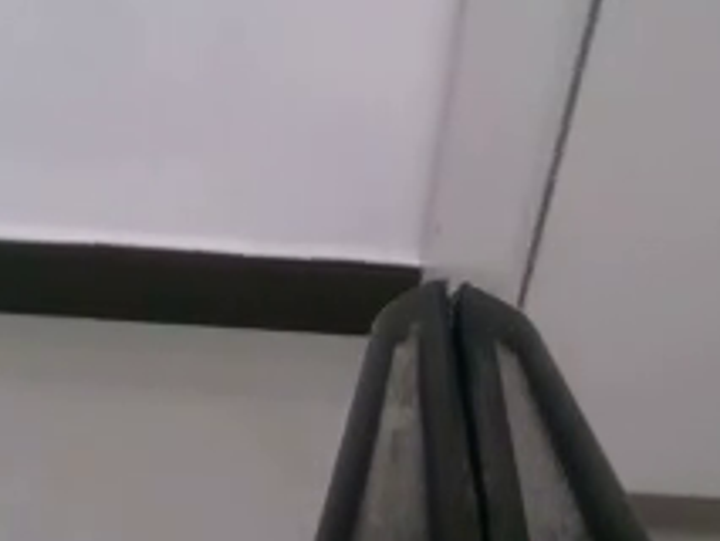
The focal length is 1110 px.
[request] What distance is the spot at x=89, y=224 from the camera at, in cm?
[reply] ~81.6 cm.
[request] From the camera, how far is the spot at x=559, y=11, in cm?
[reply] ~43.5 cm.
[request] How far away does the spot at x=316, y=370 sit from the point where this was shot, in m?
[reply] ~0.843 m.
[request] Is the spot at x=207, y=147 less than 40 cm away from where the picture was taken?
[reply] Nope.
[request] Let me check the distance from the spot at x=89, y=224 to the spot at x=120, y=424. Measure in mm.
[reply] ~149 mm.
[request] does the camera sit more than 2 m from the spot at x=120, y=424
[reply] Nope.
